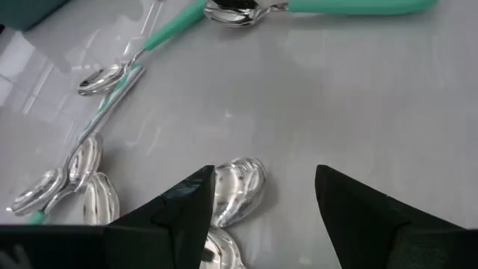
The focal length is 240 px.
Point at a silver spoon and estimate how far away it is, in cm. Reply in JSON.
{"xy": [241, 175], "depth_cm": 15.0}
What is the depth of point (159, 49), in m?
0.267
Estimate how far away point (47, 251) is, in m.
0.036
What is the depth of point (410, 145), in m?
0.148
